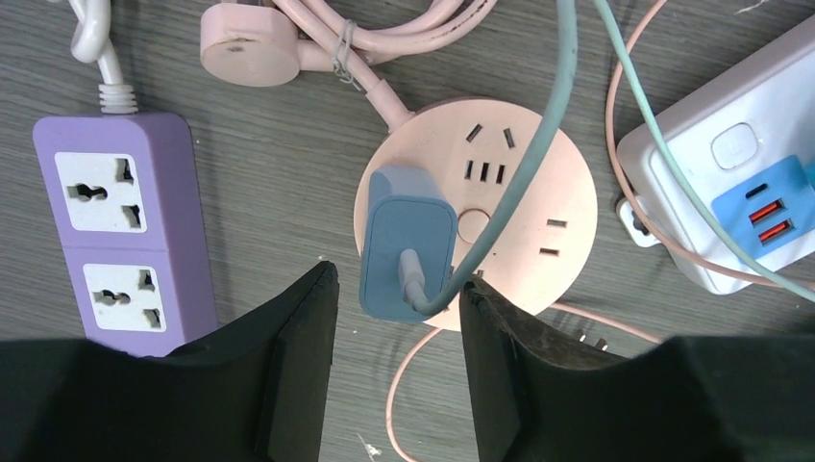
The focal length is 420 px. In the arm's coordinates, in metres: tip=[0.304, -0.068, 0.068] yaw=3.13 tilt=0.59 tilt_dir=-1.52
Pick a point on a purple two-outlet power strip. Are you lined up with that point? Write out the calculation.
Purple two-outlet power strip: pixel (116, 241)
Where the gripper would land: (398, 283)
Error right in the image ~ -0.125 m
Error up in the image ~ 0.005 m
Image right, in the arm's axes = (cos(yaw), sin(yaw)) = (cos(3.13), sin(3.13)) = (-1.000, 0.012)
Image up, in the arm's axes = (-sin(yaw), cos(yaw)) = (-0.012, -1.000)
Move = error right * image right + error up * image up = -0.125 * (-1.000, 0.012) + 0.005 * (-0.012, -1.000) = (0.125, -0.007) m
New position = tip + move = (0.304, -0.068) + (0.125, -0.007) = (0.429, -0.075) m
Distance to move = sqrt(0.125**2 + (-0.007)**2) = 0.125 m
Lined up (within 0.02 m)? 0.125 >= 0.02, so no
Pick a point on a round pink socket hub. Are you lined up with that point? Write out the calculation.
Round pink socket hub: pixel (524, 231)
Where the gripper would land: (398, 283)
Error right in the image ~ 0.051 m
Error up in the image ~ 0.012 m
Image right, in the arm's axes = (cos(yaw), sin(yaw)) = (cos(3.13), sin(3.13)) = (-1.000, 0.012)
Image up, in the arm's axes = (-sin(yaw), cos(yaw)) = (-0.012, -1.000)
Move = error right * image right + error up * image up = 0.051 * (-1.000, 0.012) + 0.012 * (-0.012, -1.000) = (-0.051, -0.011) m
New position = tip + move = (0.304, -0.068) + (-0.051, -0.011) = (0.253, -0.079) m
Distance to move = sqrt((-0.051)**2 + (-0.011)**2) = 0.052 m
Lined up (within 0.02 m)? 0.052 >= 0.02, so no
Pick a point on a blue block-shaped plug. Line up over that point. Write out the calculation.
Blue block-shaped plug: pixel (407, 241)
Where the gripper would land: (398, 283)
Error right in the image ~ 0.004 m
Error up in the image ~ 0.022 m
Image right, in the arm's axes = (cos(yaw), sin(yaw)) = (cos(3.13), sin(3.13)) = (-1.000, 0.012)
Image up, in the arm's axes = (-sin(yaw), cos(yaw)) = (-0.012, -1.000)
Move = error right * image right + error up * image up = 0.004 * (-1.000, 0.012) + 0.022 * (-0.012, -1.000) = (-0.004, -0.022) m
New position = tip + move = (0.304, -0.068) + (-0.004, -0.022) = (0.300, -0.090) m
Distance to move = sqrt((-0.004)**2 + (-0.022)**2) = 0.022 m
Lined up to begin with (within 0.02 m)? 0.022 >= 0.02, so no
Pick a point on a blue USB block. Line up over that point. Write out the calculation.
Blue USB block: pixel (764, 197)
Where the gripper would land: (398, 283)
Error right in the image ~ 0.143 m
Error up in the image ~ 0.028 m
Image right, in the arm's axes = (cos(yaw), sin(yaw)) = (cos(3.13), sin(3.13)) = (-1.000, 0.012)
Image up, in the arm's axes = (-sin(yaw), cos(yaw)) = (-0.012, -1.000)
Move = error right * image right + error up * image up = 0.143 * (-1.000, 0.012) + 0.028 * (-0.012, -1.000) = (-0.143, -0.026) m
New position = tip + move = (0.304, -0.068) + (-0.143, -0.026) = (0.161, -0.094) m
Distance to move = sqrt((-0.143)**2 + (-0.026)**2) = 0.145 m
Lined up to begin with (within 0.02 m)? 0.145 >= 0.02, so no
